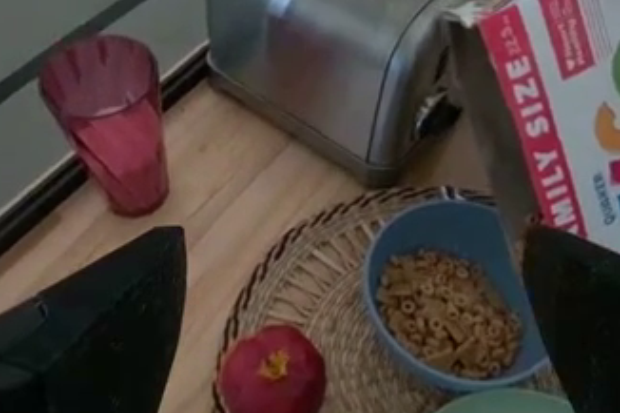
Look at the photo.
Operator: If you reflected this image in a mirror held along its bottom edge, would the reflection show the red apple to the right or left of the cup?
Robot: right
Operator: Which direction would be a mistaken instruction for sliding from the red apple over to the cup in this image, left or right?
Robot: right
